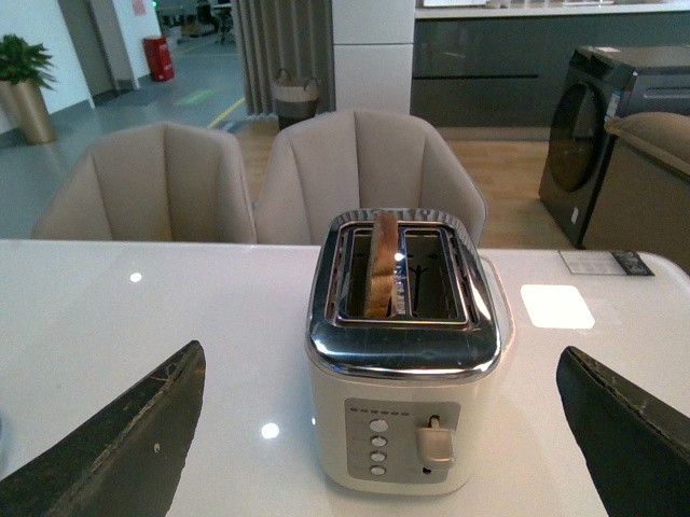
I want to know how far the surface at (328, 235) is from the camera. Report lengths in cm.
46.0 cm

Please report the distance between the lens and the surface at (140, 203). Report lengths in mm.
941 mm

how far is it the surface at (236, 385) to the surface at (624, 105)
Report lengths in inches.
79.3 in

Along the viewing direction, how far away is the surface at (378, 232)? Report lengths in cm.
39.2 cm

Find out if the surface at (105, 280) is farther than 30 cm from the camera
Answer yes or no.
yes

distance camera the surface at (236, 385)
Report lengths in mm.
528 mm

